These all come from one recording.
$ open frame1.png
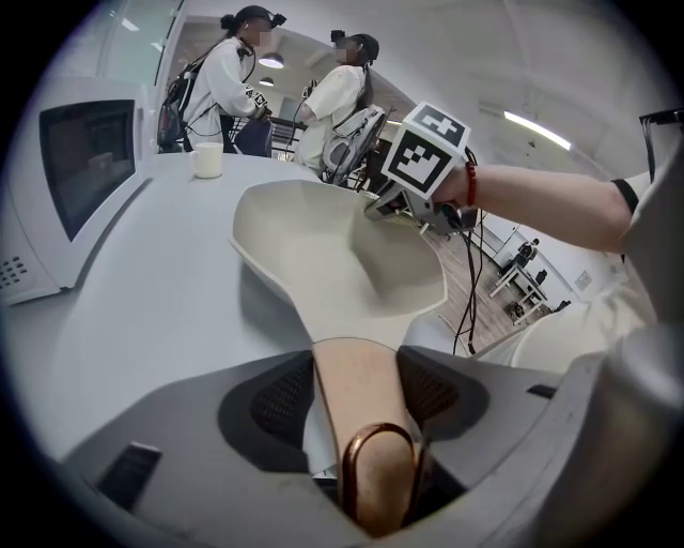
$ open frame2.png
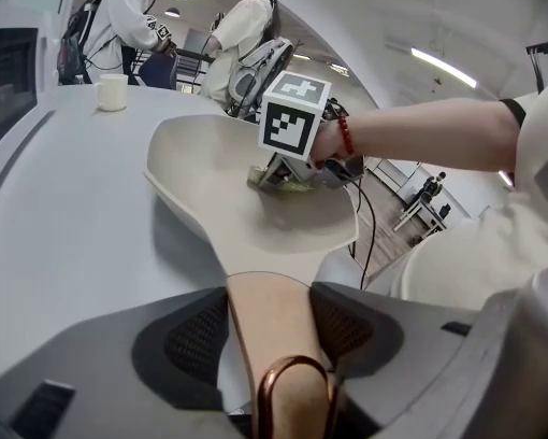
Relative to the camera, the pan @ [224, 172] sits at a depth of 30.0 cm.
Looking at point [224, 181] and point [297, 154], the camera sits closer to point [297, 154].
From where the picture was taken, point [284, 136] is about 16.9 cm away.
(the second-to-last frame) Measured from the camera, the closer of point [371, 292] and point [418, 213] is point [418, 213].
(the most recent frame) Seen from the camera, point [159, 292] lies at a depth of 13.6 cm.
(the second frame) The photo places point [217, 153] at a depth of 29.0 cm.
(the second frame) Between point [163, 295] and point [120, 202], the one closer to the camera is point [163, 295].
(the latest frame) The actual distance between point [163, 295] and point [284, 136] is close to 21.3 cm.
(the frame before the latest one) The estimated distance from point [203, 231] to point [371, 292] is 31.1 cm.
